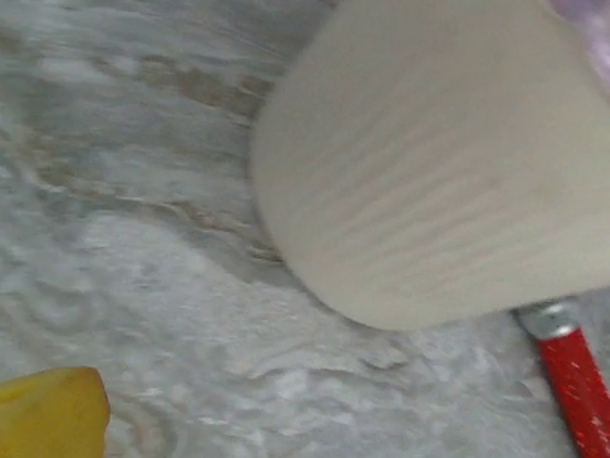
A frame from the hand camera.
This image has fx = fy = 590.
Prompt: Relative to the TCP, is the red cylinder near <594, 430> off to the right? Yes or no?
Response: yes

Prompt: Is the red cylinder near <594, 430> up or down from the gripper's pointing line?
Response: down

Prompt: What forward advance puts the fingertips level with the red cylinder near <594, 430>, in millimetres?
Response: 264 millimetres

